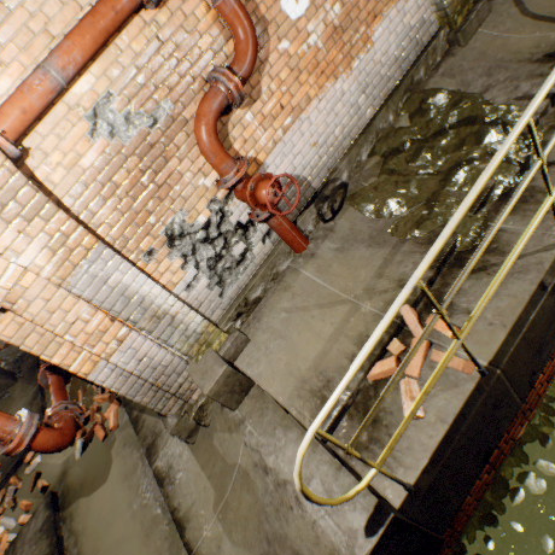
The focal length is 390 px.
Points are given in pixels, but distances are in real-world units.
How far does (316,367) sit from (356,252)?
130 cm

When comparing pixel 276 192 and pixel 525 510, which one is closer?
pixel 276 192

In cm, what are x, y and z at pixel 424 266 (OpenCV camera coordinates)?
(82, -7, 222)

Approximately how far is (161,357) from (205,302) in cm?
72

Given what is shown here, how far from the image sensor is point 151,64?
316cm

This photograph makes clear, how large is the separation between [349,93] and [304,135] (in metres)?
0.77

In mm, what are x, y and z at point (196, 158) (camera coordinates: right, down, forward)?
(-776, -1123, 3585)

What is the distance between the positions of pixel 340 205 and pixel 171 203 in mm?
1938

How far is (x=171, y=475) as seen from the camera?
439 cm

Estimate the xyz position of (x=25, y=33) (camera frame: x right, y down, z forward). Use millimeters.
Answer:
(-1809, -1754, 2644)

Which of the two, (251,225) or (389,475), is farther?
(251,225)

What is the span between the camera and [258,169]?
3989 mm

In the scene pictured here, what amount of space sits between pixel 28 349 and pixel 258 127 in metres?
2.98

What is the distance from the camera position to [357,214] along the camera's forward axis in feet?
14.4

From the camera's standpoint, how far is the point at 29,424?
317cm

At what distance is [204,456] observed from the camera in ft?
13.7

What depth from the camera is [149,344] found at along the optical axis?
370 centimetres

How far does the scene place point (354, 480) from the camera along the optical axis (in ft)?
9.30

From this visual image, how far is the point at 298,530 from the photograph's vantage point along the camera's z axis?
2.98 m

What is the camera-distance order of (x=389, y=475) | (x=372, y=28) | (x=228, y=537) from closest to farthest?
(x=389, y=475), (x=228, y=537), (x=372, y=28)

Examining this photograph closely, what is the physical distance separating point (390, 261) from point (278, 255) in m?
1.18

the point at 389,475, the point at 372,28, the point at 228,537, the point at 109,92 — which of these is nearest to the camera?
the point at 389,475

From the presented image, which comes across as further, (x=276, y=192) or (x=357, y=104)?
(x=357, y=104)
